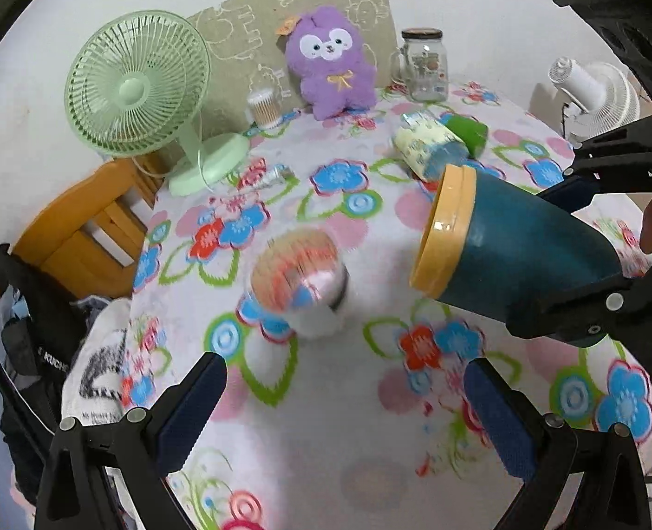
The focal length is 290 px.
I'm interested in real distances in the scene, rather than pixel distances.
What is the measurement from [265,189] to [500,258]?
1.103ft

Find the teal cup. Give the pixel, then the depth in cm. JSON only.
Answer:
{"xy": [522, 251], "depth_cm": 9.4}

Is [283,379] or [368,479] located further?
[283,379]

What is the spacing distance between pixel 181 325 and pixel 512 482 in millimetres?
340

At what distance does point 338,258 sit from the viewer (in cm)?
18.9

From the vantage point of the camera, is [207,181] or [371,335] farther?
[207,181]

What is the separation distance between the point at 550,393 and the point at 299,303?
0.667 ft

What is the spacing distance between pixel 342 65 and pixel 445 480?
1.813 feet

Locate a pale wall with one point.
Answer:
(62, 9)

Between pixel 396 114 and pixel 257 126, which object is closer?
pixel 396 114

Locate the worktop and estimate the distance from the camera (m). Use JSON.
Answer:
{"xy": [341, 474], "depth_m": 0.165}

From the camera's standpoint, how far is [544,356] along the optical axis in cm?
16.9

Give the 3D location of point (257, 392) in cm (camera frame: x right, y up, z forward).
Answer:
(-5.9, -10.6, 21.8)

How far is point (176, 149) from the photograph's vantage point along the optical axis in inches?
20.34

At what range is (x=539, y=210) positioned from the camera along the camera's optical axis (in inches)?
3.87

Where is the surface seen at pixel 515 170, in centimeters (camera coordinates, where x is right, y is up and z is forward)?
(23.9, 12.4, 29.2)

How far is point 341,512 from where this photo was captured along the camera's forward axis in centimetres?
14.6

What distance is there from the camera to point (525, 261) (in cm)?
9.4

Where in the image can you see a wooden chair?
(85, 233)

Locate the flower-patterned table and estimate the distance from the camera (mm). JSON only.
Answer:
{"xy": [341, 436], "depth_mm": 182}

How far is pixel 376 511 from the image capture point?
0.141 m

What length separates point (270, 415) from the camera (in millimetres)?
204
